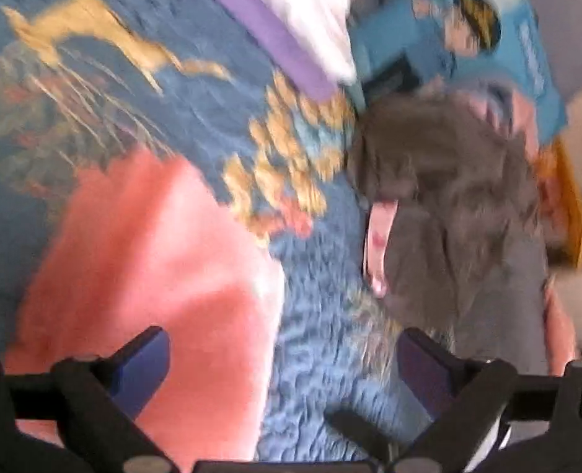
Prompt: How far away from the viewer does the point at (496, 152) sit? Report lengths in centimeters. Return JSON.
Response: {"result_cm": 62.1}

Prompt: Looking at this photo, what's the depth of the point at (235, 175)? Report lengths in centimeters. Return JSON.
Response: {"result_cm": 35.2}

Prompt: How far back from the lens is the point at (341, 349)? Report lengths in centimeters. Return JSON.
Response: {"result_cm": 42.7}

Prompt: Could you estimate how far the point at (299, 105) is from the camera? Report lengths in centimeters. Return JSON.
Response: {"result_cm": 48.0}

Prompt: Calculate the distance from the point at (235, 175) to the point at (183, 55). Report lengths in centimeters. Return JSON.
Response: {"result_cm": 10.5}

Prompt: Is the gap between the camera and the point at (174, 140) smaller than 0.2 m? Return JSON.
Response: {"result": false}

